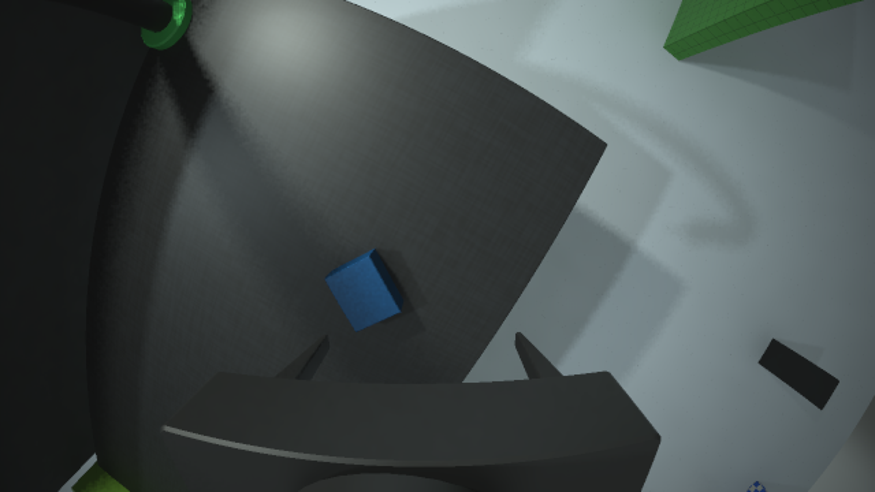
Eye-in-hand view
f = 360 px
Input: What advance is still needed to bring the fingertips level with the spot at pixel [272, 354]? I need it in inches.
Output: 10.8 inches.
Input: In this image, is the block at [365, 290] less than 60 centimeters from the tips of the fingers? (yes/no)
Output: Yes.
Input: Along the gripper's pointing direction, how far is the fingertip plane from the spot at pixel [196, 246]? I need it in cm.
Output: 26.9 centimeters.
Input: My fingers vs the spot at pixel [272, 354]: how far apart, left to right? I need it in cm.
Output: Left 22.5 centimeters.
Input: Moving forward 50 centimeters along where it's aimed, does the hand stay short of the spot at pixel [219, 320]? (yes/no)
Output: No.
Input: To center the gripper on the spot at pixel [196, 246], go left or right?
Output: Left.
